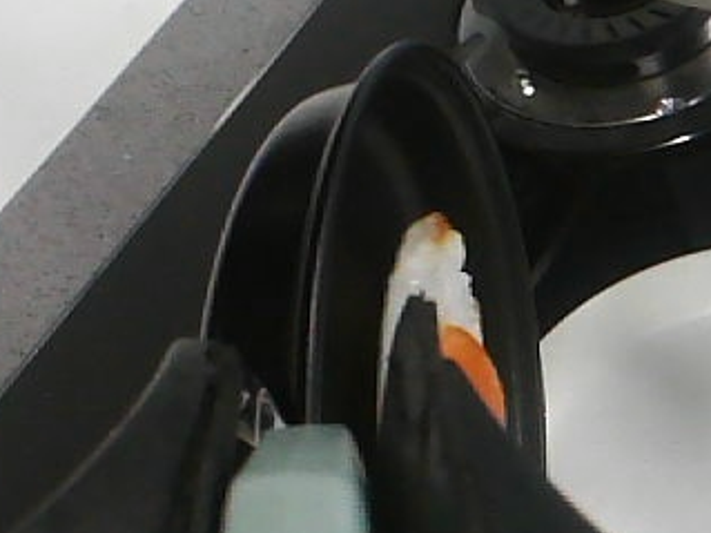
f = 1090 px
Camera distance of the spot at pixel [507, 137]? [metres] 0.483 metres or so.
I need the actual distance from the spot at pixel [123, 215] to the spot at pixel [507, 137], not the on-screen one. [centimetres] About 21.5 centimetres.
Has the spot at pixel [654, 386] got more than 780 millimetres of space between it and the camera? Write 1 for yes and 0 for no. 0
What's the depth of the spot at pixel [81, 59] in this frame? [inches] Somewhere near 24.1 inches.
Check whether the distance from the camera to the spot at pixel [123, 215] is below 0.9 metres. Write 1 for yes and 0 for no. 1
